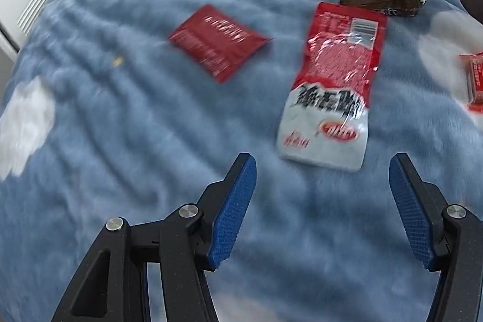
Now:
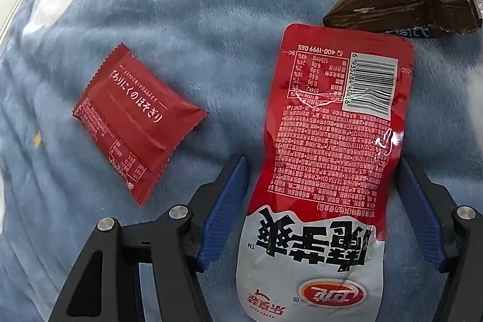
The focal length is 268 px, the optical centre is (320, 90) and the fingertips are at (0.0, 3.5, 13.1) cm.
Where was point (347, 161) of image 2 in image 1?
[348, 64]
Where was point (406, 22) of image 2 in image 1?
[384, 5]
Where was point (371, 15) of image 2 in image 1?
[365, 1]
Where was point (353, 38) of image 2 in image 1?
[354, 11]
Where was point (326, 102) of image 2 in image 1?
[338, 38]
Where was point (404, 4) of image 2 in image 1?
out of view
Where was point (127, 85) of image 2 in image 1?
[218, 23]
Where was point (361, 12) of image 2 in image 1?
out of view
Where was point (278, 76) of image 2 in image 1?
[313, 26]
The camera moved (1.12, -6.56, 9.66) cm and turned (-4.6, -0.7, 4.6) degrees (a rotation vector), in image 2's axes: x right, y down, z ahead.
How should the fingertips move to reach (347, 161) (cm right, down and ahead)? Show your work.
In image 1: (348, 64)
Lens distortion: small
Corrected for the turn = (348, 64) rotated by (4.6, 0.7, -4.6) degrees = (349, 40)
Shift in y = 40 - 161 = -121 px
Pixels from centre = 40 - 90 = -50 px
Depth = (focal length × move down - pixels from centre × move ahead) / shift = (268 × (-6.56) - (-50) × 9.66) / (-121) = (-1758.08 - (-483)) / (-121) = -1275.08 / (-121) = 10.5 cm
Right of the camera = (x - centre x) × depth / focal length = (347 - 320) × 10.5 / 268 = 1.1 cm
Down from the camera = (y - centre y) × depth / focal length = (161 - 90) × 10.5 / 268 = 2.8 cm
Offset = (right, down, depth) - fingertips = (1.1, 2.8, 10.5) - (0.0, 3.5, 13.1) = (1.1, -0.7, -2.6) cm
Is that point where the fingertips would close? maybe
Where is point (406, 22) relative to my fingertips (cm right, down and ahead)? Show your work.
In image 1: (384, 5)
Lens distortion: too large to triangulate
Depth ≈ 12.1 cm
Right of the camera ≈ 4.1 cm
Down from the camera ≈ -3.2 cm
Offset = (right, down, depth) - fingertips = (4.1, -3.2, 12.1) - (0.0, 3.5, 13.1) = (4.1, -6.7, -1.0) cm
Is that point where the fingertips would close? no
